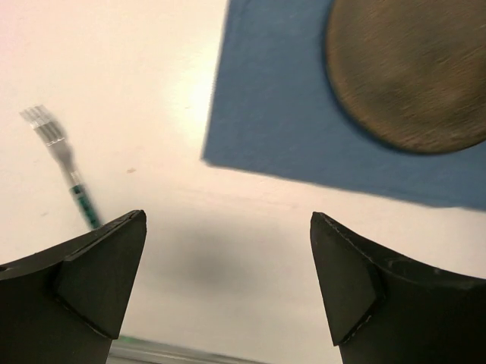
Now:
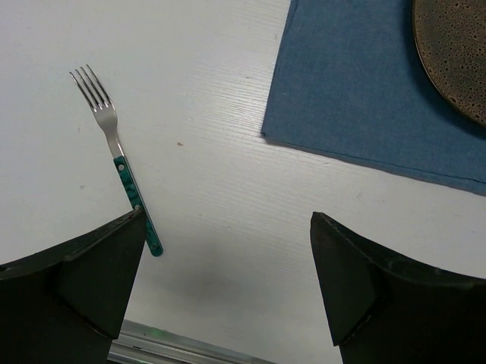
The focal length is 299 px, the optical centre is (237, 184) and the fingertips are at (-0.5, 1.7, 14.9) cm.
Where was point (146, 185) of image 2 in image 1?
[105, 209]
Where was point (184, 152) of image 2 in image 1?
[136, 177]
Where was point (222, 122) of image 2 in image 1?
[167, 149]
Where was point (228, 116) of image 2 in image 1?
[172, 144]
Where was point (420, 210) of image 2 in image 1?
[346, 216]
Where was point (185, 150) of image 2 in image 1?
[136, 175]
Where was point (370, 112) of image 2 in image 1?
[298, 135]
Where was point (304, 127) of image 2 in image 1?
[240, 151]
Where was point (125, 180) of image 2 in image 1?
[85, 205]
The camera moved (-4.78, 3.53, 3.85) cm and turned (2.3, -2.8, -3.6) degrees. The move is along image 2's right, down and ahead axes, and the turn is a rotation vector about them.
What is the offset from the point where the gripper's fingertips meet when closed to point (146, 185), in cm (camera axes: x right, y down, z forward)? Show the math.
In image 1: (105, 209)
Lens distortion: small
With the camera's turn undone = (105, 209) rotated by (-2.3, 2.8, 3.6) degrees = (120, 213)
Parallax in y = 213 - 185 = 28 px
Pixels from centre = 213 - 184 = 29 px
Depth = (focal length * move down - pixels from centre * move ahead) / parallax = (299 * 3.53 - 29 * 3.85) / 28 = (1055.47 - 111.65) / 28 = 943.82 / 28 = 33.7 cm
Right of the camera = (x - centre x) * depth / focal length = (146 - 237) * 33.7 / 299 = -10.3 cm
Down from the camera = (y - centre y) * depth / focal length = (185 - 184) * 33.7 / 299 = 0.1 cm
Offset = (right, down, depth) - fingertips = (-10.3, 0.1, 33.7) - (-0.5, 1.7, 14.9) = (-9.8, -1.6, 18.8) cm
Between the fingers? no
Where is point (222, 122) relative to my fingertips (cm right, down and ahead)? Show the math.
In image 1: (167, 149)
Lens distortion: small
With the camera's turn undone = (167, 149) rotated by (-2.3, 2.8, 3.6) degrees = (184, 158)
Parallax in x = 184 - 222 = -38 px
Pixels from centre = 184 - 237 = -53 px
Depth = (focal length * move right - pixels from centre * move ahead) / parallax = (299 * (-4.78) - (-53) * 3.85) / (-38) = (-1429.22 - (-204.05)) / (-38) = -1225.17 / (-38) = 32.2 cm
Right of the camera = (x - centre x) * depth / focal length = (222 - 237) * 32.2 / 299 = -1.6 cm
Down from the camera = (y - centre y) * depth / focal length = (122 - 184) * 32.2 / 299 = -6.7 cm
Offset = (right, down, depth) - fingertips = (-1.6, -6.7, 32.2) - (-0.5, 1.7, 14.9) = (-1.1, -8.4, 17.3) cm
Between the fingers? no
